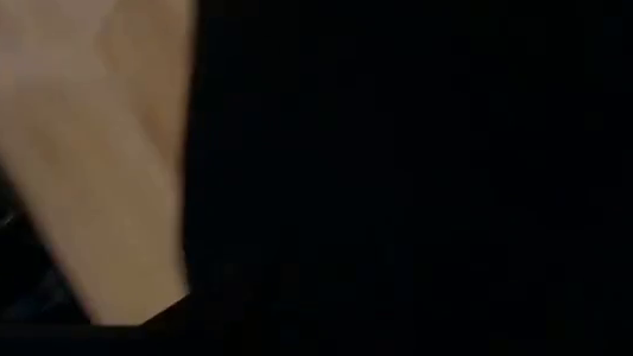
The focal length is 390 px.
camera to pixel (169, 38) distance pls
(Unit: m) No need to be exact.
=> approx. 0.18 metres
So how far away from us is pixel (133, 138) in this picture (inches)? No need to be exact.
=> approx. 8 inches
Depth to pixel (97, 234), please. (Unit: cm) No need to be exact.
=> approx. 25 centimetres
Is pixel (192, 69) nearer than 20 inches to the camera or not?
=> yes
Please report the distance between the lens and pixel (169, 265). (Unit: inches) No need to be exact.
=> approx. 9 inches
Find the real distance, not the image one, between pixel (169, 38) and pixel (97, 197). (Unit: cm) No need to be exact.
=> approx. 12 centimetres
